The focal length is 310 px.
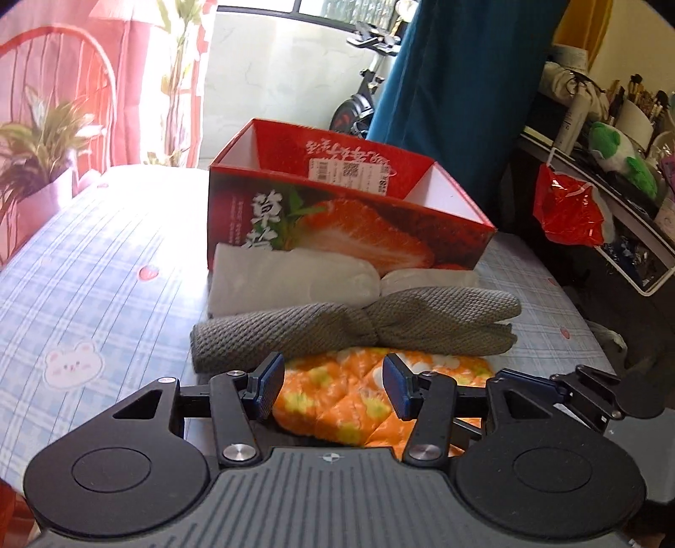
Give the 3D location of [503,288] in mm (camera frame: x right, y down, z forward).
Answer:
(287, 5, 473)

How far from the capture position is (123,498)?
1.51 inches

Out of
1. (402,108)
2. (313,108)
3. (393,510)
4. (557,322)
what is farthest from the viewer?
(313,108)

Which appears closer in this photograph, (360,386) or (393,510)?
(393,510)

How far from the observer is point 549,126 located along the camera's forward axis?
531 mm

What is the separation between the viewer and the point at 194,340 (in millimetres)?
201

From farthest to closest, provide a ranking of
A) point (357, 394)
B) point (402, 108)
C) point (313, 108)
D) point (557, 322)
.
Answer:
point (313, 108), point (402, 108), point (557, 322), point (357, 394)

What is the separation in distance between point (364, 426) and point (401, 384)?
3.69 inches

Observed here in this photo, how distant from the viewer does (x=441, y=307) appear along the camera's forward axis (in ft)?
0.859

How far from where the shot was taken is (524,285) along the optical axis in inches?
19.67

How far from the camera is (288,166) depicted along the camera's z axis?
0.476 m

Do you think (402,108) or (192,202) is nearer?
(192,202)

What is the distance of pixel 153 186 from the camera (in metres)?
0.464

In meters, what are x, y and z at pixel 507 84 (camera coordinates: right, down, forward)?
(0.326, -0.374, 0.432)

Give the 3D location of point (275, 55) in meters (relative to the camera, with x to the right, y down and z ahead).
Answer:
(-0.356, -1.441, 1.568)

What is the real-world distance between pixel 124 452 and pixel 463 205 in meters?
0.415

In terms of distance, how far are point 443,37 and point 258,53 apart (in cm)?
162.3

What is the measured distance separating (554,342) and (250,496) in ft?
1.659

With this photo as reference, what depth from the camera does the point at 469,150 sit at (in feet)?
1.769

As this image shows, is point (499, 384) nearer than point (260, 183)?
Yes

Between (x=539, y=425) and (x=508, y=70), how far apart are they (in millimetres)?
621

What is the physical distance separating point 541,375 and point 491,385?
13.65 inches

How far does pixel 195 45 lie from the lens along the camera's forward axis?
2.148ft
